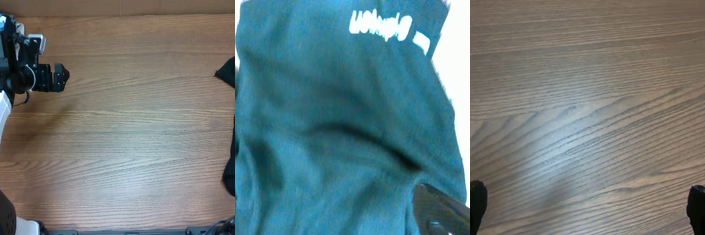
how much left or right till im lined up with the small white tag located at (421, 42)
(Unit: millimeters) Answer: Right: 65 mm
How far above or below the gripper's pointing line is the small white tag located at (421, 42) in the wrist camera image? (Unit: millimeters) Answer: Up: 58 mm
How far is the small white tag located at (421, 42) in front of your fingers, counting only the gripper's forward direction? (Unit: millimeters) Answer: Approx. 77 mm
